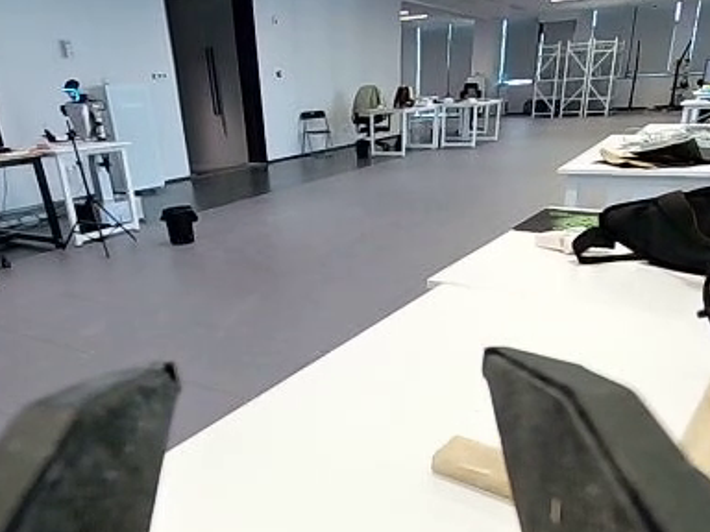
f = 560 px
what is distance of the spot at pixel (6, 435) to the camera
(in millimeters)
63 mm

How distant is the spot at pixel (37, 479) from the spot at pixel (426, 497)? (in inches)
16 in

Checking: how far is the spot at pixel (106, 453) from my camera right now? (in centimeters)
7 cm

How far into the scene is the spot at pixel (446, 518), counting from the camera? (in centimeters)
40 cm

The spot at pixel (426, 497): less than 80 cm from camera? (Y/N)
Y

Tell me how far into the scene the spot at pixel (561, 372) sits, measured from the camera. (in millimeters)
80 mm

